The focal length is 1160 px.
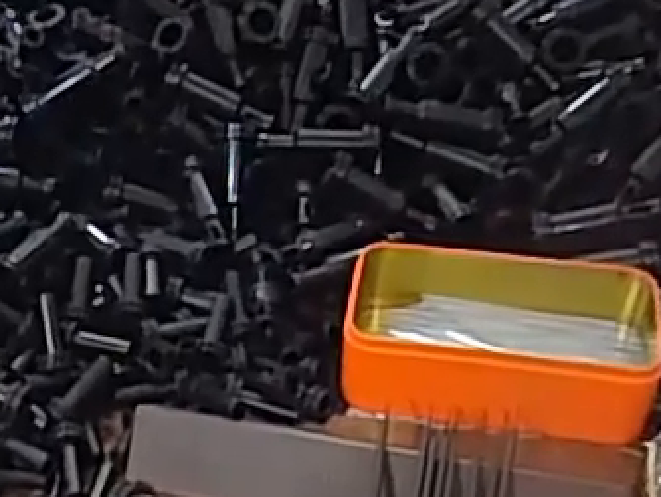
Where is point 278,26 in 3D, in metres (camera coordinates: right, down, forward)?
(-0.032, -0.130, 0.689)

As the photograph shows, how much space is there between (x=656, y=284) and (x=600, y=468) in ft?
0.299

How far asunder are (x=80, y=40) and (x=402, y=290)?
235 mm

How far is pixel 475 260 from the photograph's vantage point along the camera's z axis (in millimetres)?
604

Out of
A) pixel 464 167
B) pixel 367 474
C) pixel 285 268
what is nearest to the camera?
pixel 367 474

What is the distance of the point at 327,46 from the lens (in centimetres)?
67.5

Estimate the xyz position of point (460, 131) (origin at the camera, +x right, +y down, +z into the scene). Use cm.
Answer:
(7.0, -6.4, 65.6)

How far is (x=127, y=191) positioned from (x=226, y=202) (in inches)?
2.20

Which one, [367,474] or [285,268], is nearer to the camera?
[367,474]

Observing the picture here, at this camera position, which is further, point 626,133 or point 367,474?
point 626,133

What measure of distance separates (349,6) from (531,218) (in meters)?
0.174

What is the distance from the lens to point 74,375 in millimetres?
545

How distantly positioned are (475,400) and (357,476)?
80 millimetres

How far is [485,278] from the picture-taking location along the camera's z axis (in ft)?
1.983

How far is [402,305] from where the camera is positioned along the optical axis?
0.608m

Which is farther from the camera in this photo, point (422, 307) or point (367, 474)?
point (422, 307)

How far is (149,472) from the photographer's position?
522 mm

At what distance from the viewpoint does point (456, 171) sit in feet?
2.146

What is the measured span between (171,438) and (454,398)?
13.9 centimetres

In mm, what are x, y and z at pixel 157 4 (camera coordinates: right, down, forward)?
(-101, -142, 676)

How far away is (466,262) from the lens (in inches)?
23.83

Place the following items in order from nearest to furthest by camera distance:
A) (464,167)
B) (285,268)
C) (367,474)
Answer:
1. (367,474)
2. (285,268)
3. (464,167)

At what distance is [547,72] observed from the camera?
2.219ft
